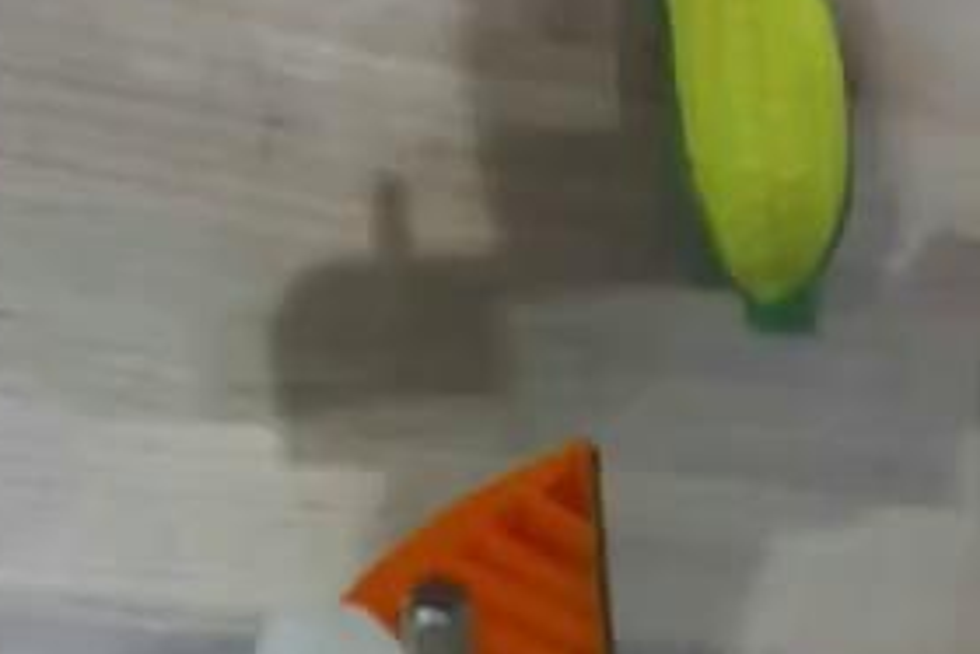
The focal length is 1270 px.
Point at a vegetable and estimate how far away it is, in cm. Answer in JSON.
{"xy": [757, 82], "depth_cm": 26.2}
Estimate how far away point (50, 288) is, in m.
0.270
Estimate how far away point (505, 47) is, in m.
0.275
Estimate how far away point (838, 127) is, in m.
0.268
